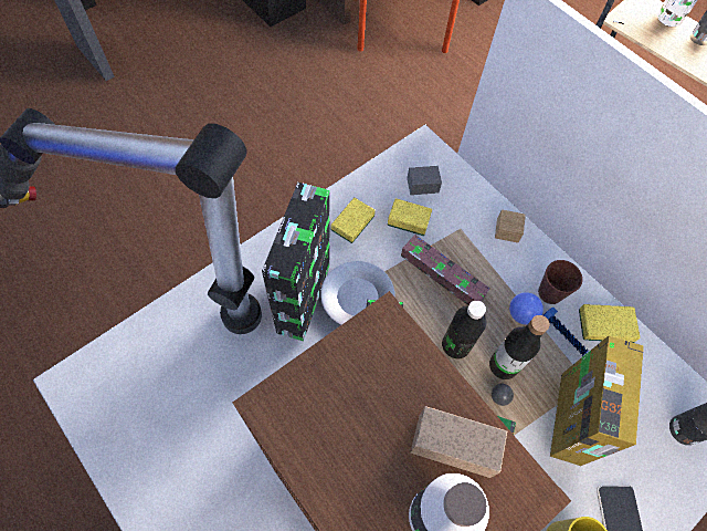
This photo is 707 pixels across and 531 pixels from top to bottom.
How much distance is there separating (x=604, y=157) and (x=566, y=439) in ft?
2.16

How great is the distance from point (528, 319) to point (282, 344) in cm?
50.3

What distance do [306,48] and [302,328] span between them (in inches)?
72.20

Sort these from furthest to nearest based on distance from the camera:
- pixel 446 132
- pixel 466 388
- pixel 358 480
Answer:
pixel 446 132, pixel 466 388, pixel 358 480

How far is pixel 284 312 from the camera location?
3.513ft

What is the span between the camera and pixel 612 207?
1393 mm

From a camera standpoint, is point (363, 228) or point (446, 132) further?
point (446, 132)

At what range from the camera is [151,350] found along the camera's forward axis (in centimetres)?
116.6

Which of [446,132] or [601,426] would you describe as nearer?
[601,426]

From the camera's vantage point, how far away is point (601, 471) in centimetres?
108.9

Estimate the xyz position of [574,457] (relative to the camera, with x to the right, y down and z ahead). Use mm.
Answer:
(402, 348, 1051)

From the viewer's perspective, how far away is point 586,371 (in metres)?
1.03

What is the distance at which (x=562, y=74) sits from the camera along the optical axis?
1.28 metres

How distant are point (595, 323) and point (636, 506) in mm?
348

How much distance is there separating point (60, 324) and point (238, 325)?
110.6 centimetres

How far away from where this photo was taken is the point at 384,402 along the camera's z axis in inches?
23.45

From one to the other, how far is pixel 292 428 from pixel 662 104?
3.240ft

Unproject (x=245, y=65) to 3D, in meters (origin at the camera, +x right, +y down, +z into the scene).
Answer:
(-0.470, -0.871, 2.527)

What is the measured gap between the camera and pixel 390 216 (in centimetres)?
129.2

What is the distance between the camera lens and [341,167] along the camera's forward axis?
229.6cm

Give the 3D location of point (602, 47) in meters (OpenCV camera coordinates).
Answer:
(0.501, -0.439, 1.165)

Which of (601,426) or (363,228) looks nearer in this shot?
(601,426)

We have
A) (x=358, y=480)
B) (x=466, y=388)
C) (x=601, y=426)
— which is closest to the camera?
(x=358, y=480)
